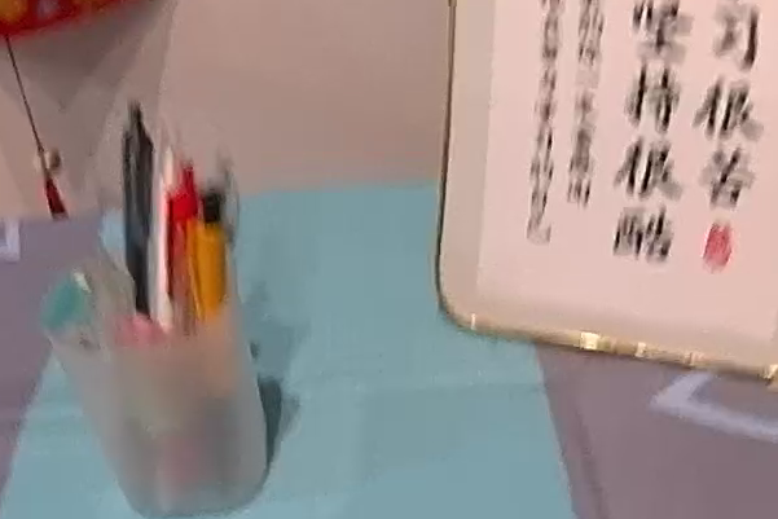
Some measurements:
Tell me if the frosted pen cup @ (175, 410) would slide into a 5 in opening without touching the sides.
yes
What's the depth of the frosted pen cup @ (175, 410) in this frame?
11.3 in
